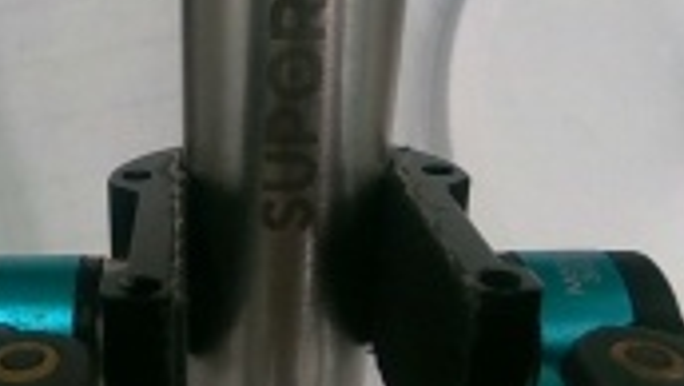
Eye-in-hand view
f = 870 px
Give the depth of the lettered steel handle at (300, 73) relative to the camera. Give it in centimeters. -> It's 8.5cm away.
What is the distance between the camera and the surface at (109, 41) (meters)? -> Maybe 0.267m.
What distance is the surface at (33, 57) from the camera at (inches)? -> Roughly 10.2in.
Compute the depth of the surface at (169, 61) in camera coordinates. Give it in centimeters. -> The surface at (169, 61) sits about 27.2cm away.
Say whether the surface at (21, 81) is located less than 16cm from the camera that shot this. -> No
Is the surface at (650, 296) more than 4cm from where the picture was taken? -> Yes
